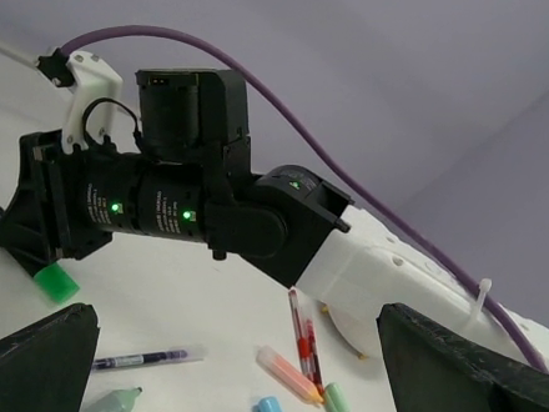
approach-axis distance from the jaw tips to the blue eraser located at (270,411): 4.5 inches
lateral move to align with the blue eraser located at (270,411): 0.8 inches right
